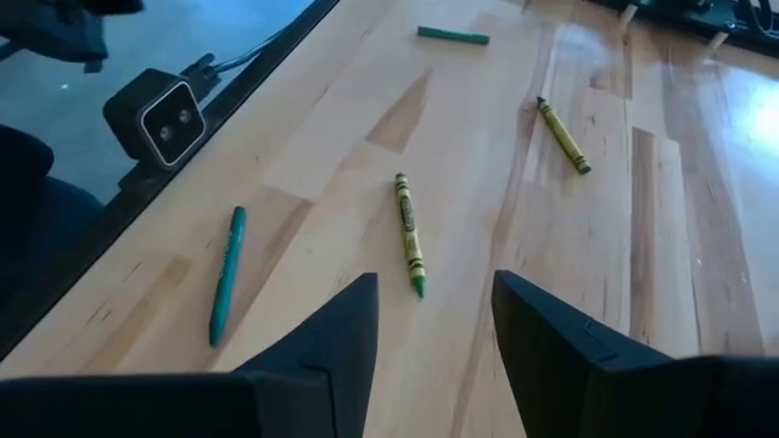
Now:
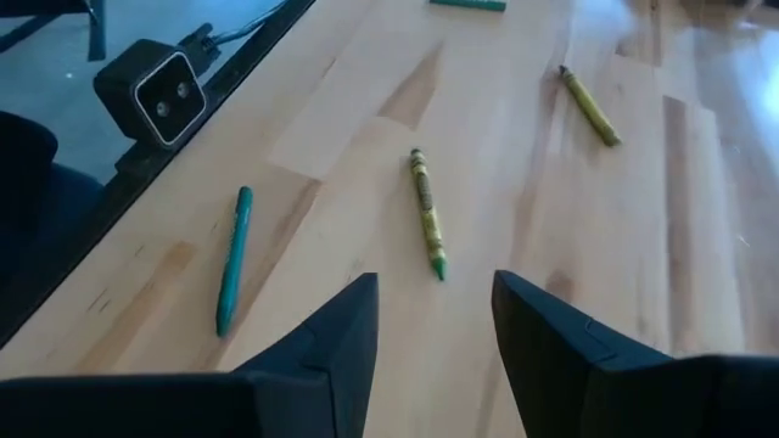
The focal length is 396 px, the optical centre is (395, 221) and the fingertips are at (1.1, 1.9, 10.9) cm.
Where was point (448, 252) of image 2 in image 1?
[428, 272]
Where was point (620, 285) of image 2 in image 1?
[586, 303]
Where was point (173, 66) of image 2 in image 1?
[177, 94]
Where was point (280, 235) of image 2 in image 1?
[270, 253]
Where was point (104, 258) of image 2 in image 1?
[105, 271]
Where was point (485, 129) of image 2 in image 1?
[465, 156]
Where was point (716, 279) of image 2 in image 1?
[675, 298]
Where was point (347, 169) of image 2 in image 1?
[336, 191]
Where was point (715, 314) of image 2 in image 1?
[673, 330]
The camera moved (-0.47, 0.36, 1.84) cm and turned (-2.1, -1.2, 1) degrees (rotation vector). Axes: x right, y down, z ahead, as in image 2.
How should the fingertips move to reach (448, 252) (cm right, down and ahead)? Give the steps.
Same point in image 1: (428, 272)
Lens distortion: small
Corrected for the turn = (428, 272) rotated by (2.1, 1.2, -1) degrees = (437, 257)
Shift in x = 437 − 448 = -11 px
Pixels from centre = 437 − 395 = 42 px
Depth = (focal length × move right − pixels from centre × move ahead) ÷ shift = (396 × (-0.47) − 42 × 1.84) ÷ (-11) = (-186.12 − 77.28) ÷ (-11) = -263.4 ÷ (-11) = 23.9 cm
Right of the camera = (x − centre x) × depth ÷ focal length = (448 − 395) × 23.9 ÷ 396 = 3.2 cm
Down from the camera = (y − centre y) × depth ÷ focal length = (252 − 221) × 23.9 ÷ 396 = 1.9 cm
From the fingertips = (right, down, depth) − fingertips = (3.2, 1.9, 23.9) − (1.1, 1.9, 10.9) = (2.1, 0.0, 13.0) cm
Between the fingers? no
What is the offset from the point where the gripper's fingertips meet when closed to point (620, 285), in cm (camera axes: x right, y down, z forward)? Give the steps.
Same point in image 1: (586, 303)
Lens distortion: small
Corrected for the turn = (586, 303) rotated by (2.1, 1.2, -1) degrees = (596, 285)
Shift in x = 596 − 620 = -24 px
Pixels from centre = 596 − 395 = 201 px
Depth = (focal length × move right − pixels from centre × move ahead) ÷ shift = (396 × (-0.47) − 201 × 1.84) ÷ (-24) = (-186.12 − 369.84) ÷ (-24) = -555.96 ÷ (-24) = 23.2 cm
Right of the camera = (x − centre x) × depth ÷ focal length = (620 − 395) × 23.2 ÷ 396 = 13.2 cm
Down from the camera = (y − centre y) × depth ÷ focal length = (285 − 221) × 23.2 ÷ 396 = 3.7 cm
From the fingertips = (right, down, depth) − fingertips = (13.2, 3.7, 23.2) − (1.1, 1.9, 10.9) = (12.1, 1.8, 12.3) cm
Between the fingers? no
